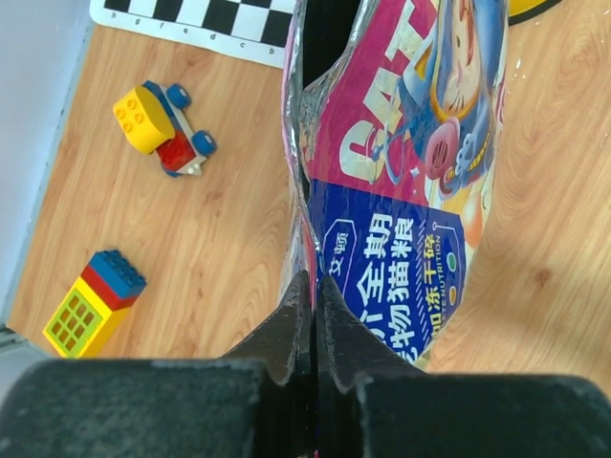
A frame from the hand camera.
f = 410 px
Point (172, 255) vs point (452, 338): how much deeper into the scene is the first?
It's 10.1 centimeters deeper.
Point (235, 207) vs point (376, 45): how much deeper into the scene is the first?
It's 33.4 centimeters deeper.
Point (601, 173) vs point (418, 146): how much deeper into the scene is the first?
It's 17.6 centimeters deeper.
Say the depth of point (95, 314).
49.8 centimeters from the camera.
